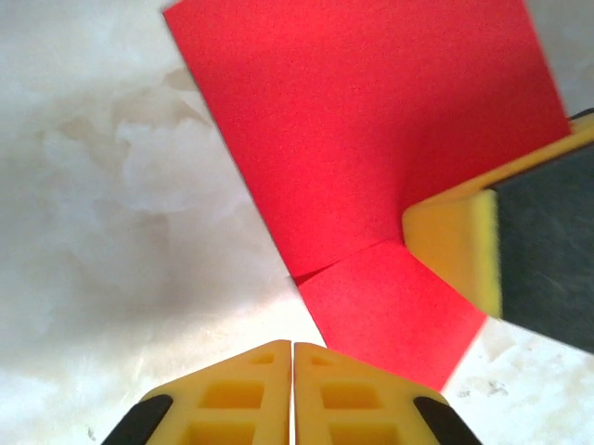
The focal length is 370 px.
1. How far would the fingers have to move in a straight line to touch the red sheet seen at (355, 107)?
0.087 m.
